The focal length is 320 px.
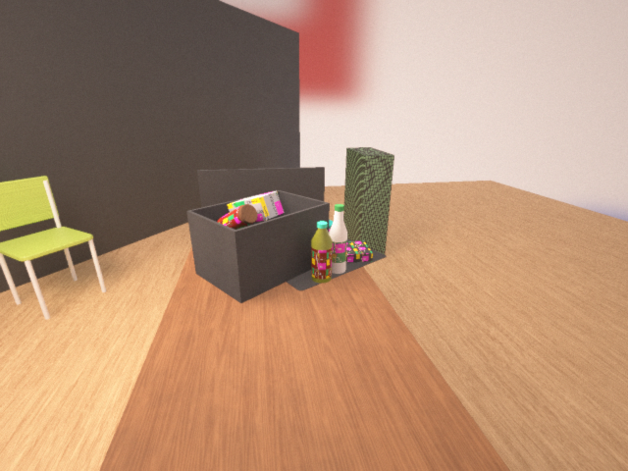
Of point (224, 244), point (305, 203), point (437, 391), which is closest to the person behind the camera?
point (437, 391)

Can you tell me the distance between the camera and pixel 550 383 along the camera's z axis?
5.453 feet

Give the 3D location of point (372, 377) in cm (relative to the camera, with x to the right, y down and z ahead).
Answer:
(12.2, 29.5, 66.8)

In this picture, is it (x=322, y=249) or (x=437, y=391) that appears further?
(x=322, y=249)

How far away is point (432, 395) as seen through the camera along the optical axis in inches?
24.61

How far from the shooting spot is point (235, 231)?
2.745 feet

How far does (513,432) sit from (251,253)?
1425mm

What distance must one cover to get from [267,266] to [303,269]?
16.7 centimetres

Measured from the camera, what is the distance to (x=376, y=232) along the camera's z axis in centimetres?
293.4

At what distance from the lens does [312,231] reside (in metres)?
1.063

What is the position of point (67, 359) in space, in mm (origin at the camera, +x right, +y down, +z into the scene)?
(-1383, 695, 1795)

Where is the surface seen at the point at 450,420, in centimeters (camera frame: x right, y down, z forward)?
(24.6, 33.3, 57.6)

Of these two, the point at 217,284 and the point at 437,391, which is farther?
the point at 217,284

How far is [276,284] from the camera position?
99.9 cm

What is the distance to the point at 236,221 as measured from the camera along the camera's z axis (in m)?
0.930

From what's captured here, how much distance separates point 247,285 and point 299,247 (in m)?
0.215

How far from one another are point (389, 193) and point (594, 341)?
5.572 ft

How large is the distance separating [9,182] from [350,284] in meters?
2.480

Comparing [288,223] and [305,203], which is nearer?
[288,223]

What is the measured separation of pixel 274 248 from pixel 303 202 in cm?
27.7

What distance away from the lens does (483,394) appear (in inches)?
62.63

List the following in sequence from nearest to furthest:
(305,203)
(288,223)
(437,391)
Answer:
(437,391)
(288,223)
(305,203)

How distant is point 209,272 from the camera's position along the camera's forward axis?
100.2cm
